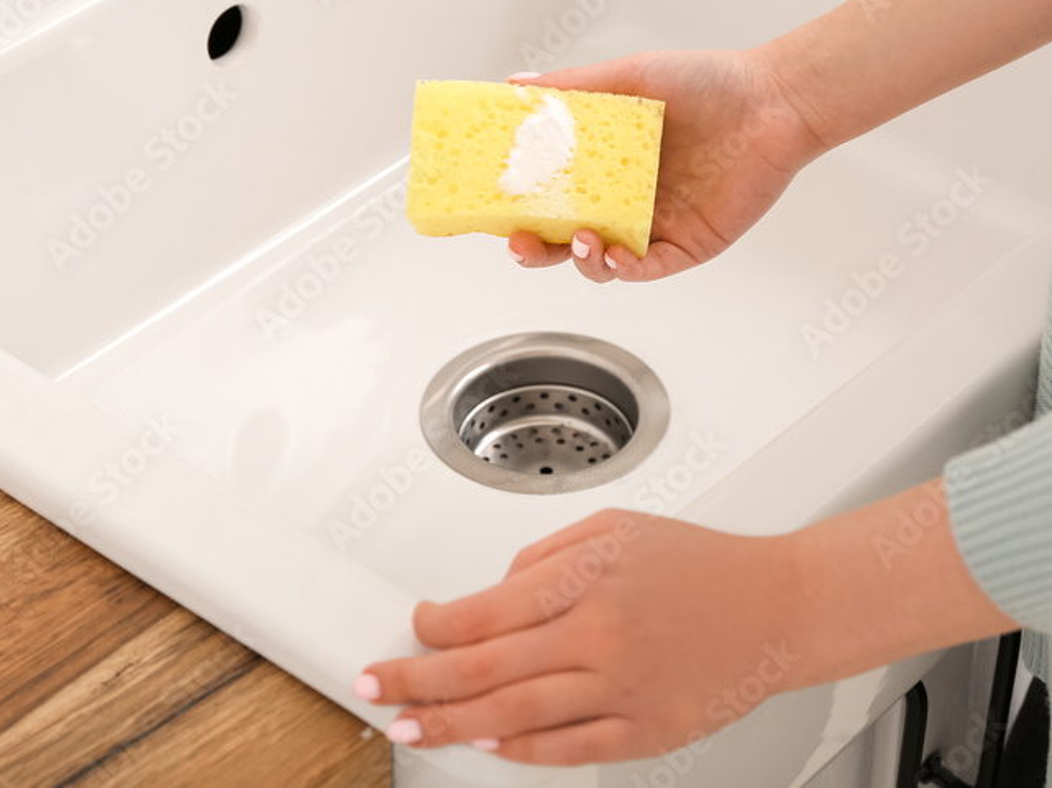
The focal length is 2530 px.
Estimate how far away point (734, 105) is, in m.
1.081
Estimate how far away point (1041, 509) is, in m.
0.823
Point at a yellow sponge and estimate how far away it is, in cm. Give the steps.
Location: (534, 163)
Edge pixels: (412, 153), (655, 173)
Size in the image = sqrt((655 - 412)**2 + (173 - 153)**2) = 244 px
Actual size ~ 10.0 cm
Depth = focal length * actual size / size in the image = 2530 * 10.0 / 244 = 103.7 cm
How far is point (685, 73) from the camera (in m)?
1.089
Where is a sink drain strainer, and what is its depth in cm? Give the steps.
Location: (544, 412)
Edge pixels: (422, 416), (665, 409)
Size in the image = sqrt((665 - 422)**2 + (416 - 409)**2) = 243 px
Actual size ~ 11.7 cm
Depth = focal length * actual size / size in the image = 2530 * 11.7 / 243 = 121.8 cm
